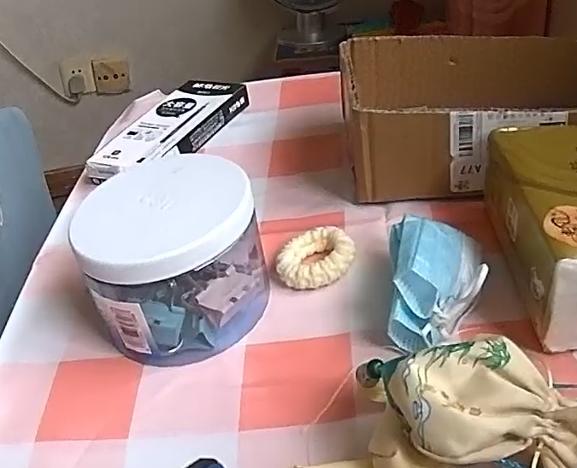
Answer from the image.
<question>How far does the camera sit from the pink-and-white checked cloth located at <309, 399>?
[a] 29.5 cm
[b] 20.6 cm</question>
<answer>[a] 29.5 cm</answer>
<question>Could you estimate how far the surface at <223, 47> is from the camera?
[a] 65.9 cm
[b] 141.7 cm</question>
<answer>[b] 141.7 cm</answer>
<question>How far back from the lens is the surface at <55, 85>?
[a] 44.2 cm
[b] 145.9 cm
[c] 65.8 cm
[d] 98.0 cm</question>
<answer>[b] 145.9 cm</answer>
